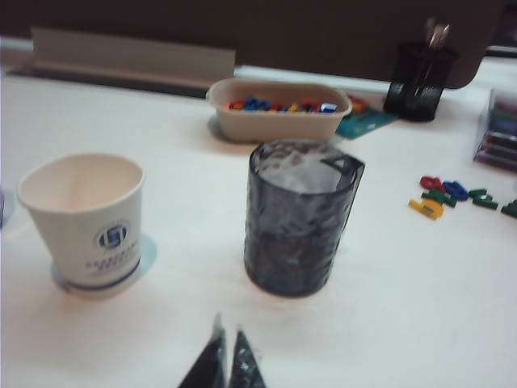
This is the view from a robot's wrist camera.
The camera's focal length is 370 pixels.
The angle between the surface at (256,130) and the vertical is 17°.
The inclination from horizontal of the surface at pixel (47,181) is 80°.
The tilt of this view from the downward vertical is 54°.
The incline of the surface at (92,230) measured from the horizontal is 85°.
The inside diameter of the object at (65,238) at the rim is 0.067 metres.
